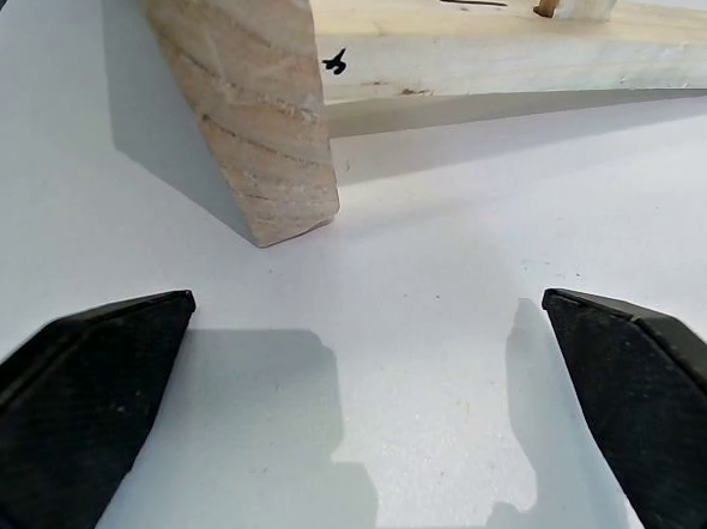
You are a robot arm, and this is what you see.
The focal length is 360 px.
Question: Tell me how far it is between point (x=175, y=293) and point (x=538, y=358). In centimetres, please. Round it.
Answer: The distance is about 10 centimetres.

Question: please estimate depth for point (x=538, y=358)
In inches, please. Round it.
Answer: Around 4 inches.

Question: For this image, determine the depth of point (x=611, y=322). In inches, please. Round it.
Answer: I'd say 3 inches.

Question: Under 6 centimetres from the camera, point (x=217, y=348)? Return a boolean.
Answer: false

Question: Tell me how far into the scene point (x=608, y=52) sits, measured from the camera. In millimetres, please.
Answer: Depth: 135 millimetres.

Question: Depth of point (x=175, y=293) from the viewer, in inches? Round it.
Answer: Roughly 3 inches from the viewpoint.

